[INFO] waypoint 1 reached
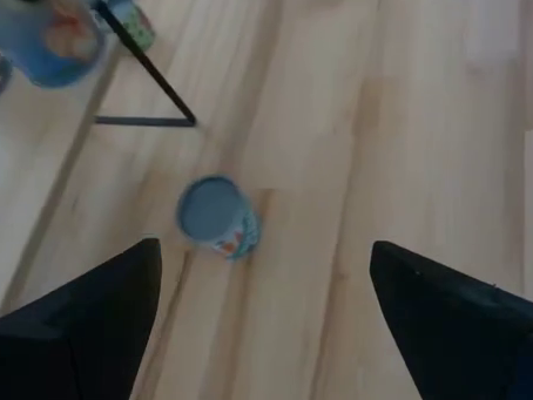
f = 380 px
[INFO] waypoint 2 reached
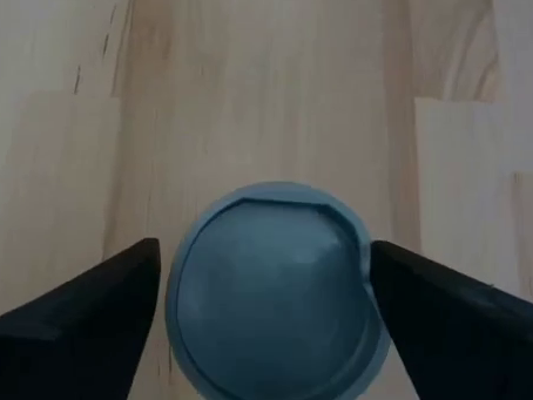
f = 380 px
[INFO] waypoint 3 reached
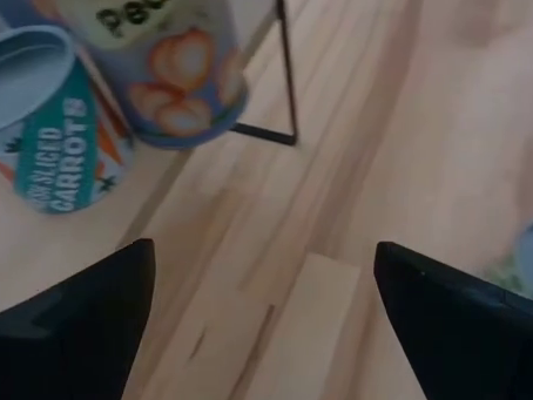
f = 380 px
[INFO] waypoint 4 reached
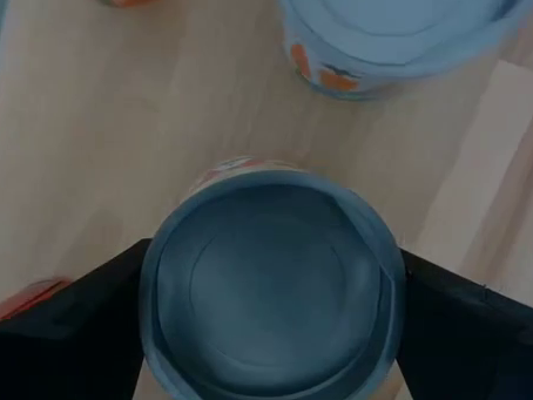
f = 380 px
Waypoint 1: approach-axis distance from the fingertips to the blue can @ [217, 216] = 208 millimeters.
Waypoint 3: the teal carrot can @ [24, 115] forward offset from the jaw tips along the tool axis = 38 millimeters.
